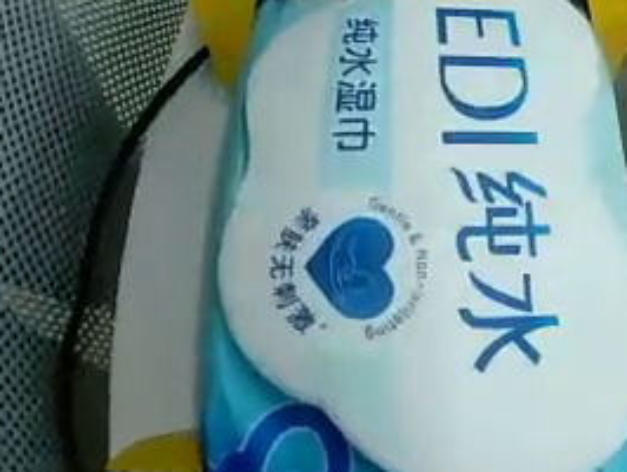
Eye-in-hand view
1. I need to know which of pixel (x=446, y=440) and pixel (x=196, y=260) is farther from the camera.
Pixel (x=196, y=260).
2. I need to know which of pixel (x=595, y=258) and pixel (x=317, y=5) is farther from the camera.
Pixel (x=317, y=5).
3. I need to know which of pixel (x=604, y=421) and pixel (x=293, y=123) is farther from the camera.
Pixel (x=293, y=123).
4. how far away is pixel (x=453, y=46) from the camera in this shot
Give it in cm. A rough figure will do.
9 centimeters.
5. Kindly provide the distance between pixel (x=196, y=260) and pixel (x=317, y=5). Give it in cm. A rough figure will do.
8 centimeters.
